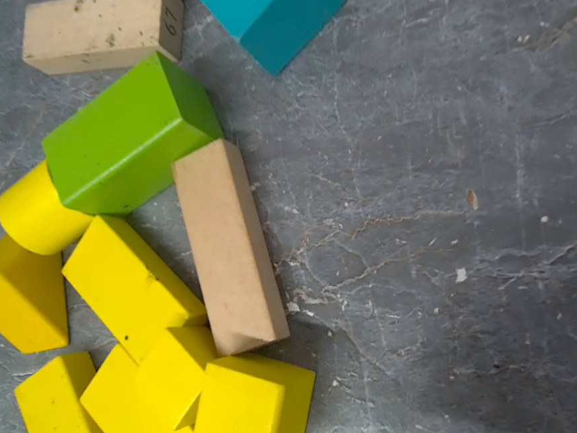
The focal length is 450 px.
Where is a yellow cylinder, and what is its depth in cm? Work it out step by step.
Location: (37, 219)
Endpoints: (12, 239), (59, 200)
Apparent size = sqrt((59 - 12)^2 + (239 - 200)^2) = 61 px
Physical size: about 2.6 cm
Depth = focal length * physical size / apparent size = 450 * 2.6 / 61 = 19.2 cm
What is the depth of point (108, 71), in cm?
20.6
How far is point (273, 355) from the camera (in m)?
0.177
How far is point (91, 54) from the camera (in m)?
0.193
